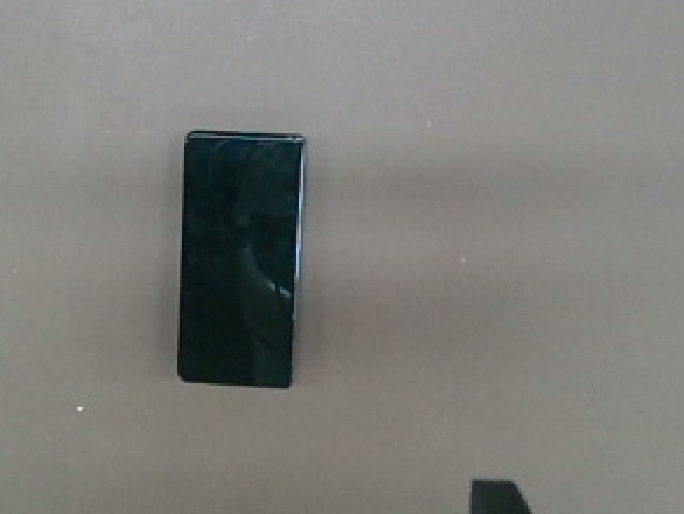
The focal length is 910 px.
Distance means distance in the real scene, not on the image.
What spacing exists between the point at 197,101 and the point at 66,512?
0.283m

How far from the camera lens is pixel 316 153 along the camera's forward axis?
546 mm

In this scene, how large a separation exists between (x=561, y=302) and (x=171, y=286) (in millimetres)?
242

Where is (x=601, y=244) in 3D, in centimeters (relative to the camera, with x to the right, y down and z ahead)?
(15.7, -0.9, 56.8)

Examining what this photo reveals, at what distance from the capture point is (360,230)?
559 millimetres

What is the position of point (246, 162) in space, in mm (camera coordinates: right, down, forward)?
(-57, -56, 531)

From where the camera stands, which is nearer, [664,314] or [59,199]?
[59,199]

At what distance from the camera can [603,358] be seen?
0.586 meters

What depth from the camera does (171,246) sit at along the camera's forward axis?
556 mm

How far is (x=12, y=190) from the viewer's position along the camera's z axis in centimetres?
54.1

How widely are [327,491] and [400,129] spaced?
23.8 centimetres

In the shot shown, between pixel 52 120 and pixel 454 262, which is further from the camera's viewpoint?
pixel 454 262

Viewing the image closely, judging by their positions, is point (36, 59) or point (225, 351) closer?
point (36, 59)

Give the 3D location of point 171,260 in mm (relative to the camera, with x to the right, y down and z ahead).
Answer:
(-106, 2, 558)

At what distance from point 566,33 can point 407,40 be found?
0.307ft

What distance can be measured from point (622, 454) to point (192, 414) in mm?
275

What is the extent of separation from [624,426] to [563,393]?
0.045 m

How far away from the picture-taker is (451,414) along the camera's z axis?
591 mm

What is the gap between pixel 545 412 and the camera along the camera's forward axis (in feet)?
1.945

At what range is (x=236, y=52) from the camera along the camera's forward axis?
52.8cm

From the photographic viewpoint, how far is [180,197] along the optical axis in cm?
54.8
